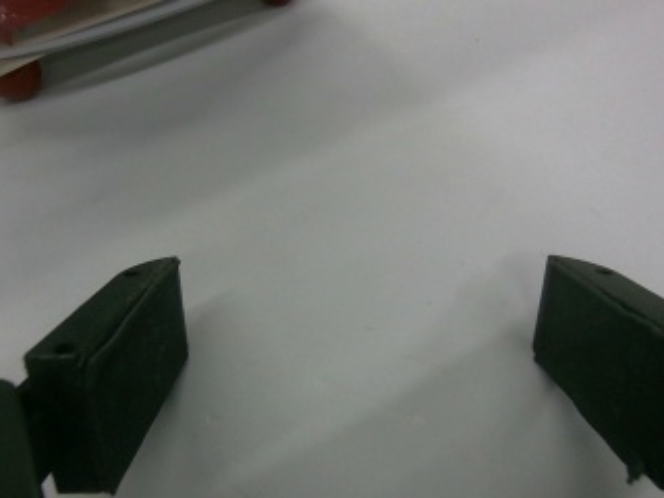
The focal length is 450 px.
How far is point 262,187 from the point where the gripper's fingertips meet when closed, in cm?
3.8

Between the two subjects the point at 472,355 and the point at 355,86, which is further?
the point at 355,86

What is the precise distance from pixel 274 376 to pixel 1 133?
0.366 feet

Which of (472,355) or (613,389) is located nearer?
(613,389)

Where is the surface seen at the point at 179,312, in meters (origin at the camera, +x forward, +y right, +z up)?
(0.085, -0.029, -0.012)

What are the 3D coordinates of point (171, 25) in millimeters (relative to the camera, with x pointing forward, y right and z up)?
(158, -57, 79)

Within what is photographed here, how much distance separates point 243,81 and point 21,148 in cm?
6.8

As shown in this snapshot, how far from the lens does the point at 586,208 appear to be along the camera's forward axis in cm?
12.2

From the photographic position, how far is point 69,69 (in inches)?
5.75

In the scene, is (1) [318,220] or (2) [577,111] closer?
(1) [318,220]

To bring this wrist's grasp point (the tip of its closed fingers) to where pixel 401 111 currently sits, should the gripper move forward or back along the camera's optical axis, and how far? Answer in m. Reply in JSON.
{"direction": "forward", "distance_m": 0.025}

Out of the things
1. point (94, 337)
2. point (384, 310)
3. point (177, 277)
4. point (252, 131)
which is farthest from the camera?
point (252, 131)

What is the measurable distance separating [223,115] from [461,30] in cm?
9.0

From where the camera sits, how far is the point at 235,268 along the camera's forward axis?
0.11 m

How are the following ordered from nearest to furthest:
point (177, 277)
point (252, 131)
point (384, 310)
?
1. point (177, 277)
2. point (384, 310)
3. point (252, 131)

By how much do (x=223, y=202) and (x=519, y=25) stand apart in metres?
0.12

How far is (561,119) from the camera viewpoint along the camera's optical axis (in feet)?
0.45

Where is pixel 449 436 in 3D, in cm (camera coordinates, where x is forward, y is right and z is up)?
(9.3, 2.4, -3.9)

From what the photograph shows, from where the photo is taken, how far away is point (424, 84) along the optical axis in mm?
145

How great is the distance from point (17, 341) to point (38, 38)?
0.08 meters

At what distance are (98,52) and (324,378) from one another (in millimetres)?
133

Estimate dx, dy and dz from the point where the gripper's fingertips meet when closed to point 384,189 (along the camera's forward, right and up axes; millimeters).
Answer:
(10, 6, 24)

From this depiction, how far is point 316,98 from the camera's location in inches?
5.54

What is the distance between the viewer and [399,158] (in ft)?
0.42

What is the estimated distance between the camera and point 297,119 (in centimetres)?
13.6

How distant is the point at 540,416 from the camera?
9.5cm

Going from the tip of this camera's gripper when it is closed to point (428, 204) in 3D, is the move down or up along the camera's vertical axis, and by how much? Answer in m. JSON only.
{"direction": "up", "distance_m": 0.020}
